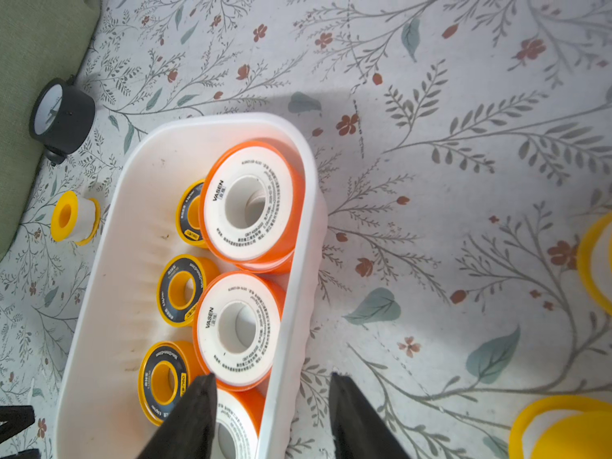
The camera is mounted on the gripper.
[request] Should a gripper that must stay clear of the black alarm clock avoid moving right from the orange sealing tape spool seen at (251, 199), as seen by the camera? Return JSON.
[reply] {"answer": "no"}
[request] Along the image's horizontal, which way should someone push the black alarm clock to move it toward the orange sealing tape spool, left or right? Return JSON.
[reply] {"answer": "right"}
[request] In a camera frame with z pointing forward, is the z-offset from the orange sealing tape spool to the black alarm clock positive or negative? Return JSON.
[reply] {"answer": "positive"}
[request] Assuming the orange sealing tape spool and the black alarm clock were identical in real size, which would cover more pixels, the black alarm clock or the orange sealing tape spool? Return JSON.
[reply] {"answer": "the orange sealing tape spool"}
